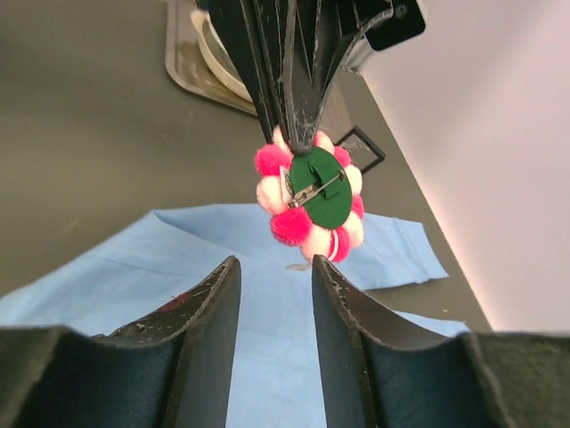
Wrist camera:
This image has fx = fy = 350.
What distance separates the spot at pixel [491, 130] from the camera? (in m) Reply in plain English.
The spot at pixel [491, 130] sits about 0.642 m away.
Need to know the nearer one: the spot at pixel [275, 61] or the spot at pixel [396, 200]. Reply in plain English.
The spot at pixel [275, 61] is nearer the lens.
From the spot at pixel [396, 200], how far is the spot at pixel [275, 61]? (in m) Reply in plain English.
Estimated: 0.546 m.
